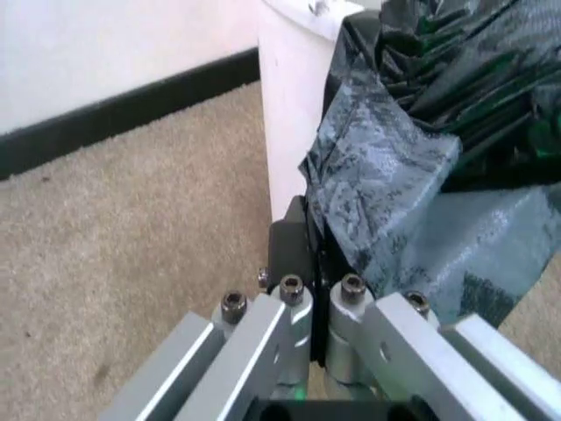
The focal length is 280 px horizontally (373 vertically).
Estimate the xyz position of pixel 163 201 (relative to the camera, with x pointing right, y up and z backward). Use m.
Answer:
(-0.175, 0.011, -0.426)

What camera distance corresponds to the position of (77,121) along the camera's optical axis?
45.5 cm

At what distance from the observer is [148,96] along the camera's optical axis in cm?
49.6

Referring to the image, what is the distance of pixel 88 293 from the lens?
13.63 inches

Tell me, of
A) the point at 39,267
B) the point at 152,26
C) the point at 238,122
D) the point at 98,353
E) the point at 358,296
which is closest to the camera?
the point at 358,296

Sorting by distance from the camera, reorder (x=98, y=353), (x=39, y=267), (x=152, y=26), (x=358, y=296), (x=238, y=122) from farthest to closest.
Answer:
(x=238, y=122), (x=152, y=26), (x=39, y=267), (x=98, y=353), (x=358, y=296)

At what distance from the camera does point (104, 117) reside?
474mm

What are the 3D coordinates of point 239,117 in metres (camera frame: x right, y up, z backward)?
(-0.076, 0.133, -0.535)

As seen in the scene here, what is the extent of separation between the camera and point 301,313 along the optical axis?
0.293ft

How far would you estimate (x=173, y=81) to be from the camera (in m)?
0.507

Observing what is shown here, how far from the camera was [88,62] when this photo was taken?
42.6 cm

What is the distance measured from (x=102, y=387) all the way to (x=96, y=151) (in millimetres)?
309

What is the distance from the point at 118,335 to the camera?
12.60 inches

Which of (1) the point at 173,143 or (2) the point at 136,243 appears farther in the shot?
(1) the point at 173,143

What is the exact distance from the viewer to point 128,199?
0.426 metres

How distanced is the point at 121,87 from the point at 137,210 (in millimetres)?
172

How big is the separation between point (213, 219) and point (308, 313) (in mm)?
337

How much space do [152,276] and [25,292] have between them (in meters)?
0.153

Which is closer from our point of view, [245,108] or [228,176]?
[228,176]

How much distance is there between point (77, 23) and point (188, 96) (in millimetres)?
183

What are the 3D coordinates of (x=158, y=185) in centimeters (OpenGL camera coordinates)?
(-19.0, 3.0, -44.3)

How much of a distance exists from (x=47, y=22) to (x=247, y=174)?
12.14 inches
